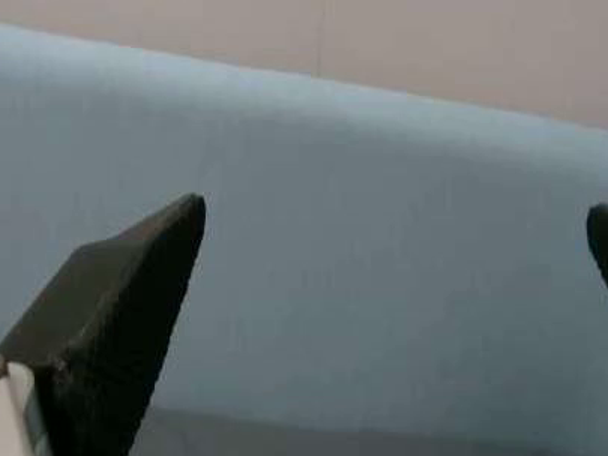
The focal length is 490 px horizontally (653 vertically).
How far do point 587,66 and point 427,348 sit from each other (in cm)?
26.2

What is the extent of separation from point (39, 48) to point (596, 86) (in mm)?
463

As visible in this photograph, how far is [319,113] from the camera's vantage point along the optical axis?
0.33 metres

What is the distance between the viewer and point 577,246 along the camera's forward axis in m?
0.33

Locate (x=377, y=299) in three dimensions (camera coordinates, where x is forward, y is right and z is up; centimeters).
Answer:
(35.4, 5.5, -3.9)

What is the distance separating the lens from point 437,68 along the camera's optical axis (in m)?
0.44

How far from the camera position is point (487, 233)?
0.33 meters

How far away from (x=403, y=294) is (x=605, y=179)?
15.7cm

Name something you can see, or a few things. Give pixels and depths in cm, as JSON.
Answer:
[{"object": "pale blue sofa backrest", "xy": [329, 143], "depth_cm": 32.8}]

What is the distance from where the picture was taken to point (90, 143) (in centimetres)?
33.7

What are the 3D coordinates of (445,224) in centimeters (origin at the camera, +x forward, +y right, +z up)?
(33.3, 10.0, 0.2)

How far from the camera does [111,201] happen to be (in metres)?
0.34

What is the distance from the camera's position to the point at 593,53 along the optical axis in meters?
0.43

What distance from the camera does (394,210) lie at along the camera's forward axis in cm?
33.3

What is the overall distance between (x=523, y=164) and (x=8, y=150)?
1.145 feet
